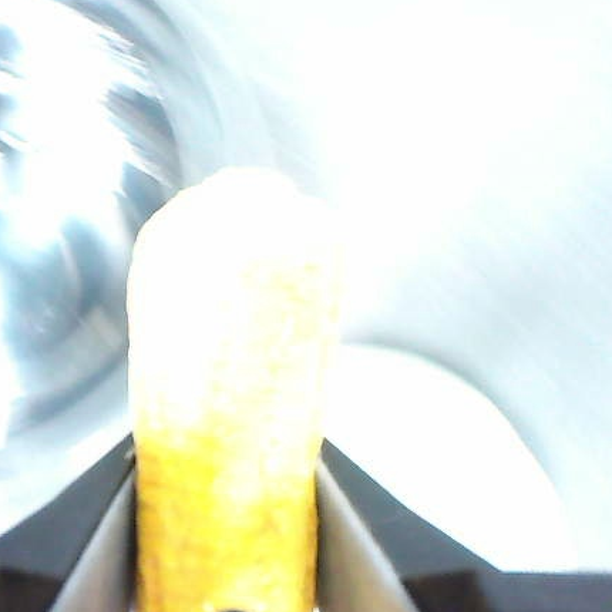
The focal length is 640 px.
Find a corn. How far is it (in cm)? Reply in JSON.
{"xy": [229, 451], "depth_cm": 10.1}
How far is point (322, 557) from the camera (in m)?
0.11
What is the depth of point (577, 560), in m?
0.36
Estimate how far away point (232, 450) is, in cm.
10.1
